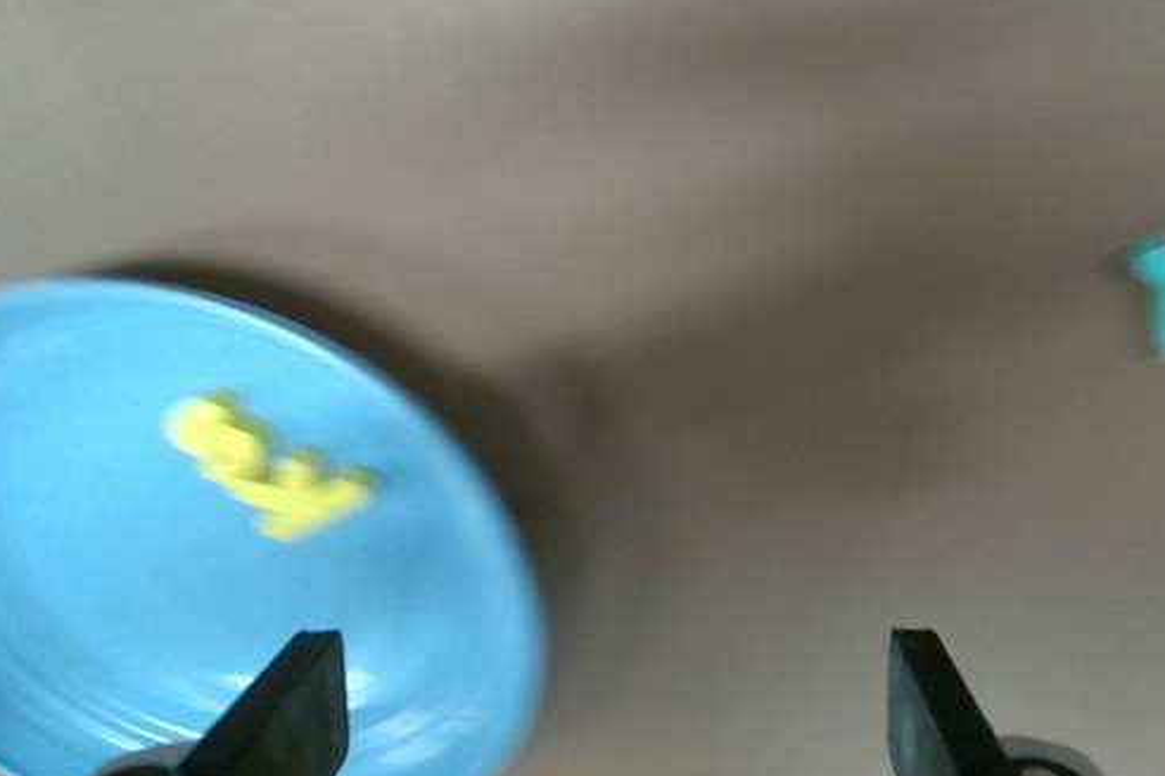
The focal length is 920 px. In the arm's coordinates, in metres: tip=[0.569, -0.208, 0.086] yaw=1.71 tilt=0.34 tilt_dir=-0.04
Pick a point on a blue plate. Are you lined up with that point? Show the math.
Blue plate: pixel (105, 589)
Where the gripper would land: (659, 397)
Error right in the image ~ -0.165 m
Error up in the image ~ -0.060 m
Image right, in the arm's axes = (cos(yaw), sin(yaw)) = (cos(1.71), sin(1.71)) = (-0.139, 0.990)
Image up, in the arm's axes = (-sin(yaw), cos(yaw)) = (-0.990, -0.139)
Move = error right * image right + error up * image up = -0.165 * (-0.139, 0.990) + (-0.060) * (-0.990, -0.139) = (0.082, -0.155) m
Target = tip + move = (0.569, -0.208) + (0.082, -0.155) = (0.651, -0.363) m
Distance to move = sqrt(0.082**2 + (-0.155)**2) = 0.175 m
Lined up (within 0.02 m)? 0.175 >= 0.02, so no
